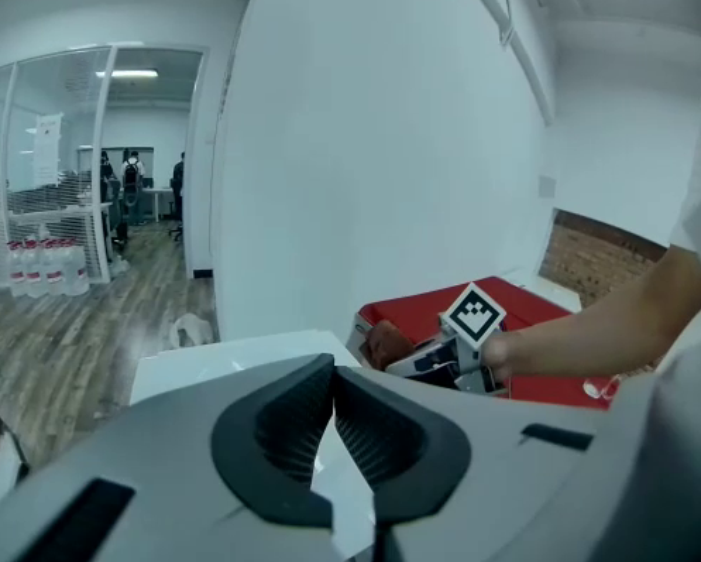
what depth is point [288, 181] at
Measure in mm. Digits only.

376

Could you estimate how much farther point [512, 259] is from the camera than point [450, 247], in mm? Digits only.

663

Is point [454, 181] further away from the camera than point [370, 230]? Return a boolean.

true

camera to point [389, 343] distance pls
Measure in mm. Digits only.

341

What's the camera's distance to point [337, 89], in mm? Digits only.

342

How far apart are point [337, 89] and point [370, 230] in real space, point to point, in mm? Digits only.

342

